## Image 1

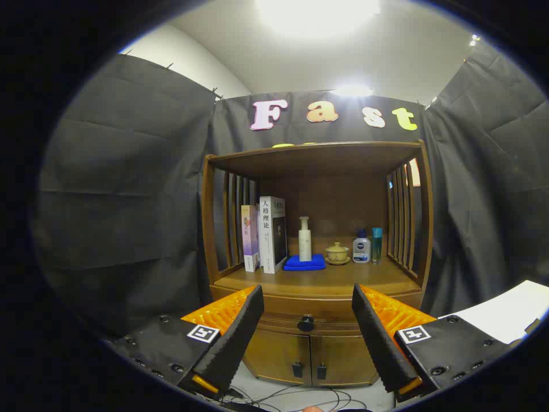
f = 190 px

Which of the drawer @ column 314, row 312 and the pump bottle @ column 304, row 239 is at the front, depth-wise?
The drawer is in front.
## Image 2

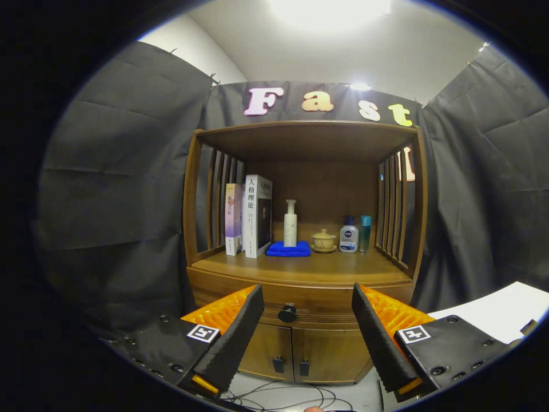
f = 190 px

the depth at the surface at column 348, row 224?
Its depth is about 57.1 centimetres.
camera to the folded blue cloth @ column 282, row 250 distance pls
About 54.6 centimetres.
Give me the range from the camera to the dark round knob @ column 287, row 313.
Its depth is about 32.0 centimetres.
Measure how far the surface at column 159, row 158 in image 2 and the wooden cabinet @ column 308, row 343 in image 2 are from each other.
~112.4 centimetres
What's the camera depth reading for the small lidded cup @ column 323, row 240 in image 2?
Roughly 56.2 centimetres.
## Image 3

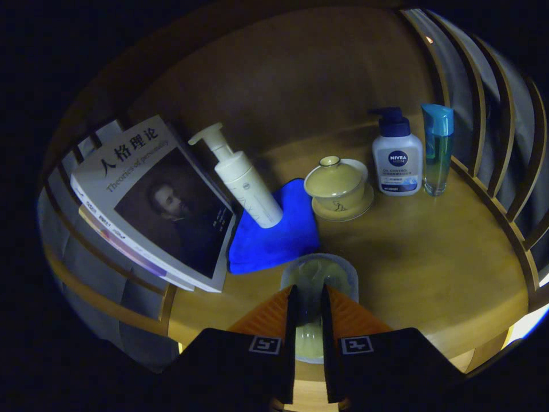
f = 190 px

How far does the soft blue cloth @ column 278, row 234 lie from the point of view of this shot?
Somewhere near 24.5 centimetres.
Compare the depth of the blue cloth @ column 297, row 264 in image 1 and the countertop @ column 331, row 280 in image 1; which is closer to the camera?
The countertop is nearer the lens.
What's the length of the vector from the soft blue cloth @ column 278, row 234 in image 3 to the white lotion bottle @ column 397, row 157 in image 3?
My estimate is 18.7 centimetres.
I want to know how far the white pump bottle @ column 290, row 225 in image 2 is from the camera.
Estimated at 60.2 centimetres.
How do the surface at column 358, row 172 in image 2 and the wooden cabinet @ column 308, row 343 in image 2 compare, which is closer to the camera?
The wooden cabinet @ column 308, row 343 in image 2, it seems.
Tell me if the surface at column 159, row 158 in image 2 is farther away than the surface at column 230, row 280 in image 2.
yes
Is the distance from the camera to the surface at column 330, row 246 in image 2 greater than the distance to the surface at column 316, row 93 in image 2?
no
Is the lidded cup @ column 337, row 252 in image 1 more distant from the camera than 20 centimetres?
yes
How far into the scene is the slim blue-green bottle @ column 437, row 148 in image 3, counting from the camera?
It's 13.8 centimetres away.
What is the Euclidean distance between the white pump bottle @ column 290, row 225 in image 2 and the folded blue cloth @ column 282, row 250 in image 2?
10.6 centimetres
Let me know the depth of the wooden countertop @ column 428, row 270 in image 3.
It's roughly 13.3 centimetres from the lens.
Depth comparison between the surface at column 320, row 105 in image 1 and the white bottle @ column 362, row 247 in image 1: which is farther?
That would be the surface at column 320, row 105 in image 1.
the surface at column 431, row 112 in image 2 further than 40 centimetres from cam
yes
